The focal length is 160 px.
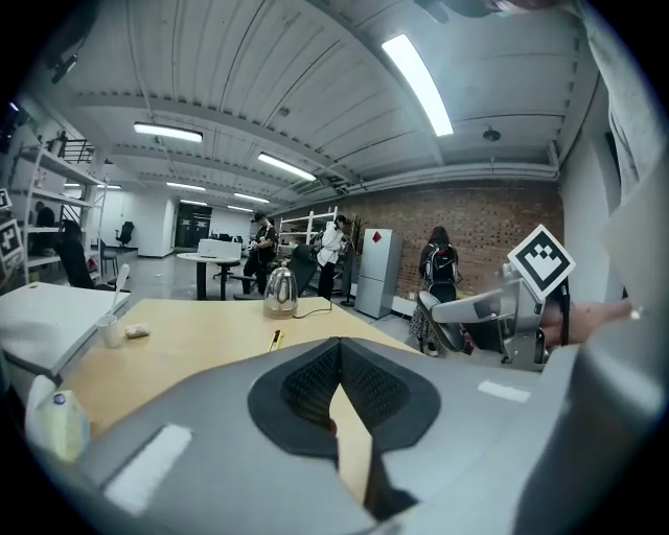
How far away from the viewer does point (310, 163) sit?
2957 millimetres

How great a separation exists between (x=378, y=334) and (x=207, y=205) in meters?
6.36

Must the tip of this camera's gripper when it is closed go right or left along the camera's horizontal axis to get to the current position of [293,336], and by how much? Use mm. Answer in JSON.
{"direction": "left", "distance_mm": 162}

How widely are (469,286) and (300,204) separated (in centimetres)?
486.6

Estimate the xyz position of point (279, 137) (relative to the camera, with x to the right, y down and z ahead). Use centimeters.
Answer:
(-91.1, -200.7, 204.6)

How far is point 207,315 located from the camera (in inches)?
20.32

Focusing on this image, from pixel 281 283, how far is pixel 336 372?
599 mm

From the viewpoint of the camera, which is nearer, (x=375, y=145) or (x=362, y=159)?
(x=375, y=145)

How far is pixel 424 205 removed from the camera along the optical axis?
2519 millimetres

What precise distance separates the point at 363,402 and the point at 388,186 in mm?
3313

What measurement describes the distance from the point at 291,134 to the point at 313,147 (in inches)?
19.00

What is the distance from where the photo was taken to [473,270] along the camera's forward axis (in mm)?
1967

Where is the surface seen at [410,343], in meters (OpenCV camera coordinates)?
(0.958, 1.052, 1.815)

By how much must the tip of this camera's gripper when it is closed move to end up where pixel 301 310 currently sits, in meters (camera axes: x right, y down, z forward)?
(-0.183, 0.188, 0.649)

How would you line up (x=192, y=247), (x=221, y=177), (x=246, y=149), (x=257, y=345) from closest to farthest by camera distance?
(x=257, y=345), (x=246, y=149), (x=221, y=177), (x=192, y=247)

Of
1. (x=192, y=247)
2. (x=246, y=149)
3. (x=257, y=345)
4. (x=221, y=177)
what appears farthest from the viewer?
(x=192, y=247)

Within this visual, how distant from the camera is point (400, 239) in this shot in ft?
8.73

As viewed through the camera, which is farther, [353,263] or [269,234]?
[353,263]

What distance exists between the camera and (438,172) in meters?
2.03

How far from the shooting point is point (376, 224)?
3.16 m

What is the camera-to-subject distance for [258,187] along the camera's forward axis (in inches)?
170.93

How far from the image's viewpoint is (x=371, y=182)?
2.84 meters

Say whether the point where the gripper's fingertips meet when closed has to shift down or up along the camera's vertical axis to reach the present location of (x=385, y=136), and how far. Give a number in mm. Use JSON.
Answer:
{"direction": "up", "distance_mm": 1951}

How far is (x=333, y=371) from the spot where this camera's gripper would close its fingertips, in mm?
28

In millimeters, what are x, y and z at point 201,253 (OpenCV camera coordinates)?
(-1928, -133, 1839)

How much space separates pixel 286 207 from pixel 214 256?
358.9 centimetres

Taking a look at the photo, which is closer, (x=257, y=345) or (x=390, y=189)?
(x=257, y=345)
